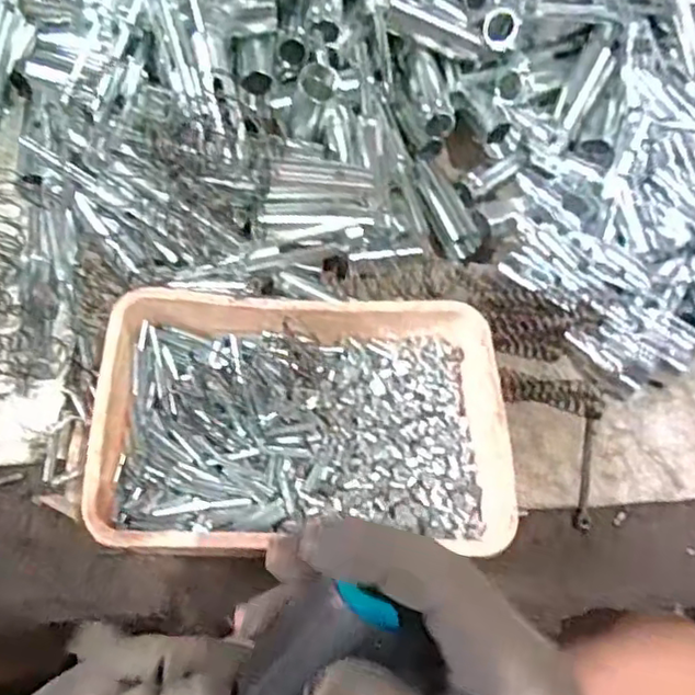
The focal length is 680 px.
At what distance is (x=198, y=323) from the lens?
1.213ft

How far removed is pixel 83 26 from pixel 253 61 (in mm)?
107

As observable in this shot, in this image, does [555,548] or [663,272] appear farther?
[663,272]

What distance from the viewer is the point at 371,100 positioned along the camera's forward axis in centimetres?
47.8

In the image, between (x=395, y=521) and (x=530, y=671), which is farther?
(x=395, y=521)

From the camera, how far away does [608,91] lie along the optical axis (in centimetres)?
50.7

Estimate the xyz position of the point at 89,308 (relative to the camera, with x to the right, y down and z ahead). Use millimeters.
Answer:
(-147, -21, 384)

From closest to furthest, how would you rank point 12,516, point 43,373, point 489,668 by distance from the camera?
point 489,668
point 12,516
point 43,373

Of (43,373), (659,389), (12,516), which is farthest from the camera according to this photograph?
(659,389)

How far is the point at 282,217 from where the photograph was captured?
15.78 inches

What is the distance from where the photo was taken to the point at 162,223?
0.395 metres

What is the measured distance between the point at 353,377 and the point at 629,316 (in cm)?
18.0

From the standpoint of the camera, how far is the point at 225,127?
0.410 metres

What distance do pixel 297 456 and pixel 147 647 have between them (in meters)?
0.131

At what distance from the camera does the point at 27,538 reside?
321 millimetres

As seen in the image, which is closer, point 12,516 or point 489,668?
point 489,668

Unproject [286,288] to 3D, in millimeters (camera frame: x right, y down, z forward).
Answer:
(-36, -32, 404)

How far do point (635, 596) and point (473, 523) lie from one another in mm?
105

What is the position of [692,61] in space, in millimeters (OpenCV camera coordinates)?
(238, -195, 523)

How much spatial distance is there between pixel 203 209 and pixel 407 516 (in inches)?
8.26

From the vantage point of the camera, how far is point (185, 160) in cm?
40.3

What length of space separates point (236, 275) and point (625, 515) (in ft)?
0.829

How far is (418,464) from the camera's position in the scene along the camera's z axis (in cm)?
35.6
